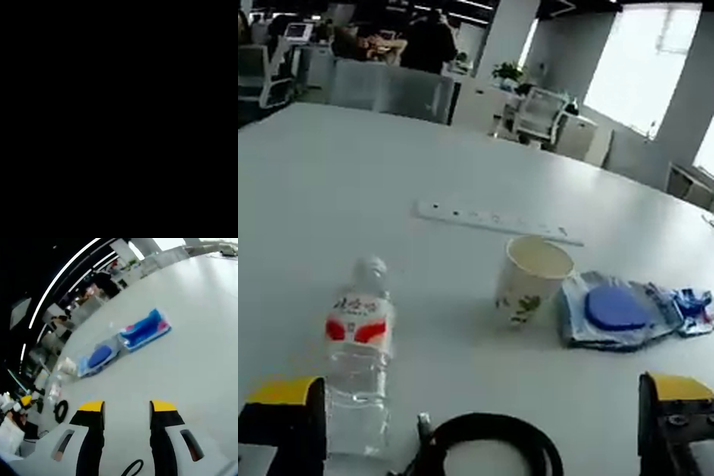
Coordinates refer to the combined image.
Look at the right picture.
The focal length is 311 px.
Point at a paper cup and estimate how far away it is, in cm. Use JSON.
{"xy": [529, 279], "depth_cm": 27.2}
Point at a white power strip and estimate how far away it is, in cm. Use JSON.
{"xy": [495, 223], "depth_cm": 49.2}
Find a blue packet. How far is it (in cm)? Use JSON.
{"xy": [628, 312], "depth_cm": 37.7}
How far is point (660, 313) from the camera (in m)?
0.395
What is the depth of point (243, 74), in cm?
178.0
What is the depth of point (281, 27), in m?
1.857
